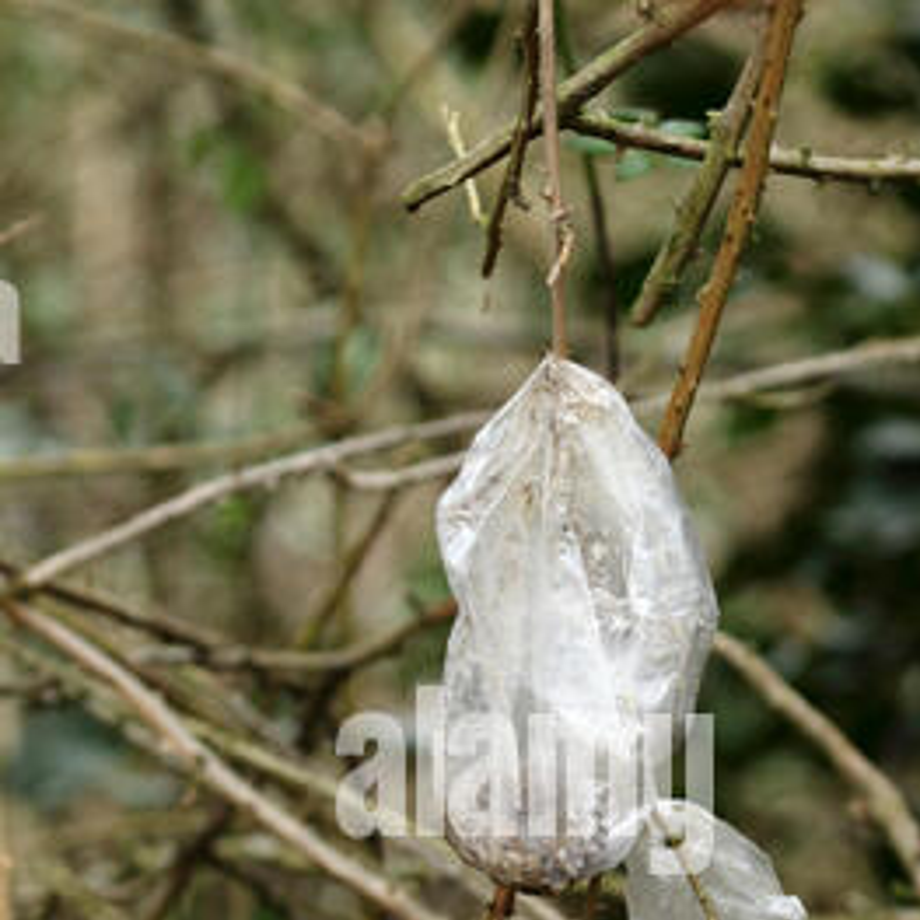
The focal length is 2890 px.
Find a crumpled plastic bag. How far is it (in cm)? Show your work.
Position in the image: (564, 631)
Edges: (543, 890), (578, 365)
Span in the image = √((578 − 543)² + (890 − 365)²) = 526 px
Real span ≈ 15.7 cm
Distance from the camera = focal length × real span / span in the image = 2890 × 15.7 / 526 = 86.3 cm
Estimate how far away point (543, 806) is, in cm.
83.9
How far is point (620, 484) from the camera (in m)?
0.87
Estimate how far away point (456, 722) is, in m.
0.86
